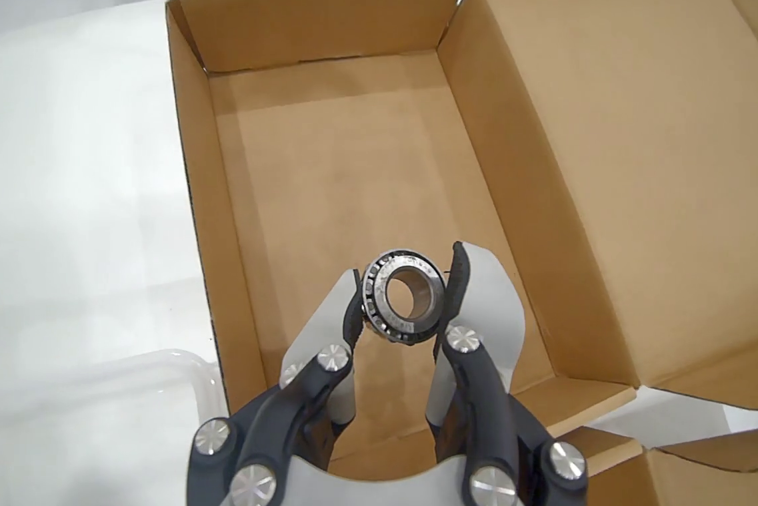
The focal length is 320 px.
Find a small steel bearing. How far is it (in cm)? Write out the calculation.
Location: (411, 268)
Edge pixels: (403, 249), (403, 344)
Span in the image = 344 − 249 = 95 px
Real span ≈ 3.6 cm
Distance = focal length × real span / span in the image = 320 × 3.6 / 95 = 12.1 cm
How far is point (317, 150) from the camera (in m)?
0.24
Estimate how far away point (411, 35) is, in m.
0.25
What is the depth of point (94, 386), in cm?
19.4
